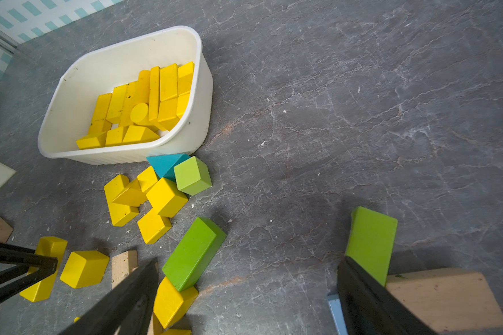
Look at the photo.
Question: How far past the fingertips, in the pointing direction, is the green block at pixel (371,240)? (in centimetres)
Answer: Around 4.9 centimetres to go.

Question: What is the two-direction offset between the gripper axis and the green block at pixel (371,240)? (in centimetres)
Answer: The gripper should go 9.9 centimetres to the right and 2.9 centimetres down.

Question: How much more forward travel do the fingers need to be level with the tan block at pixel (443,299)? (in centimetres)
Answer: Still 1.7 centimetres.

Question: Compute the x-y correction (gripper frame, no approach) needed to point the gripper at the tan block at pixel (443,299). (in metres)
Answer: To center the tan block at pixel (443,299) on the tool axis, the gripper moves 0.134 metres to the right and 0.046 metres down.

